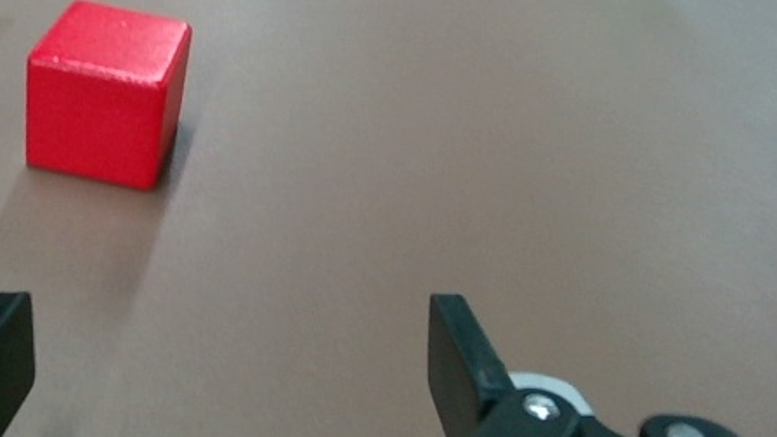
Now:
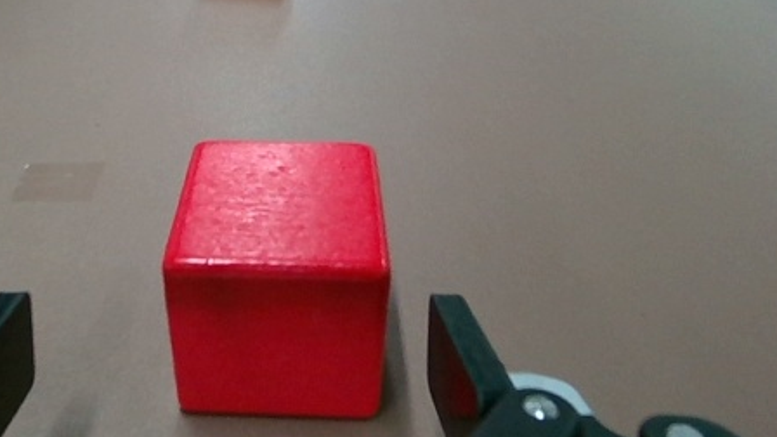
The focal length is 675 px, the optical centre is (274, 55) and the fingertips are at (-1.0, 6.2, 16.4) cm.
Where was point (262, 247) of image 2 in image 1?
[93, 59]
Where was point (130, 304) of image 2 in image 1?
[11, 104]
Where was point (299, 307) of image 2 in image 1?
[107, 101]
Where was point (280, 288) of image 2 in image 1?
[97, 86]
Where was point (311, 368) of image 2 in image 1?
[111, 146]
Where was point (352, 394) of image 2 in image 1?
[136, 170]
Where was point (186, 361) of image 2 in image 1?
[34, 126]
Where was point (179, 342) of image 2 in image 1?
[31, 112]
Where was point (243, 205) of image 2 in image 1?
[91, 38]
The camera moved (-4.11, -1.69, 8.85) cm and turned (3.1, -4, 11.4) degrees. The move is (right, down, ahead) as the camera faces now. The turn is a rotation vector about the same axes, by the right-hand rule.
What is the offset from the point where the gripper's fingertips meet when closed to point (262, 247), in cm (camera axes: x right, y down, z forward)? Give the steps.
In image 1: (93, 59)
Lens distortion: small
Without the rotation = (93, 59) rotated by (-3.1, 4, -11.4) degrees = (150, 126)
Disparity in y = 126 - 247 = -121 px
Pixels from centre = 126 - 55 = 71 px
Depth = (focal length * move down - pixels from centre * move ahead) / disparity = (675 * (-1.69) - 71 * 8.85) / (-121) = (-1140.75 - 628.35) / (-121) = -1769.1 / (-121) = 14.6 cm
Right of the camera = (x - centre x) * depth / focal length = (262 - 274) * 14.6 / 675 = -0.3 cm
Down from the camera = (y - centre y) * depth / focal length = (247 - 55) * 14.6 / 675 = 4.2 cm
From the fingertips = (right, down, depth) - fingertips = (-0.3, 4.2, 14.6) - (-1.0, 6.2, 16.4) = (0.7, -2.0, -1.8) cm
Would the fingertips close on that exact spot? no
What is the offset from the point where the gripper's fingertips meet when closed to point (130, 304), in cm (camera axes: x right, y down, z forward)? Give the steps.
In image 1: (11, 104)
Lens distortion: small
Without the rotation = (11, 104) rotated by (-3.1, 4, -11.4) degrees = (80, 185)
Disparity in y = 185 - 304 = -119 px
Pixels from centre = 185 - 55 = 130 px
Depth = (focal length * move down - pixels from centre * move ahead) / disparity = (675 * (-1.69) - 130 * 8.85) / (-119) = (-1140.75 - 1150.5) / (-119) = -2291.25 / (-119) = 19.3 cm
Right of the camera = (x - centre x) * depth / focal length = (130 - 274) * 19.3 / 675 = -4.1 cm
Down from the camera = (y - centre y) * depth / focal length = (304 - 55) * 19.3 / 675 = 7.1 cm
From the fingertips = (right, down, depth) - fingertips = (-4.1, 7.1, 19.3) - (-1.0, 6.2, 16.4) = (-3.1, 0.9, 2.9) cm
Would the fingertips close on that exact spot? no
